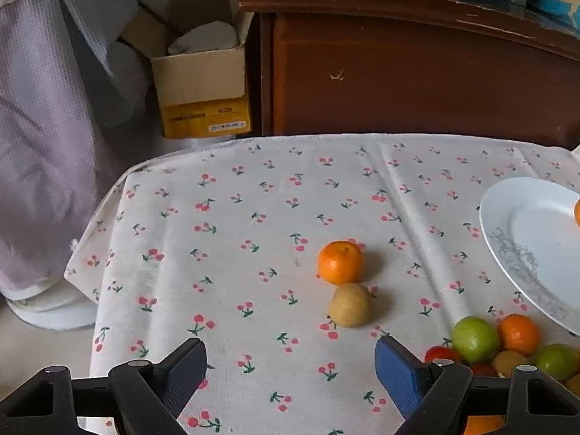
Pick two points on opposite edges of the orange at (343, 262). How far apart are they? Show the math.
True size ≈ 3.2 cm
Opposite edges: (317, 262), (363, 262)
Size in the image = 363 - 317 = 46 px
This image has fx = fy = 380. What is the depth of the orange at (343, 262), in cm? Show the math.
Depth = focal length · true size / size in the image = 380 · 3.2 / 46 = 26.4 cm
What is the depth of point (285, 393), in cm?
21.1
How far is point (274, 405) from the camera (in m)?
0.205
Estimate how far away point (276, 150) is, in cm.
37.6
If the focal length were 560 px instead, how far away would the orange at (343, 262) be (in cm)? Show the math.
Depth = focal length · true size / size in the image = 560 · 3.2 / 46 = 39.0 cm
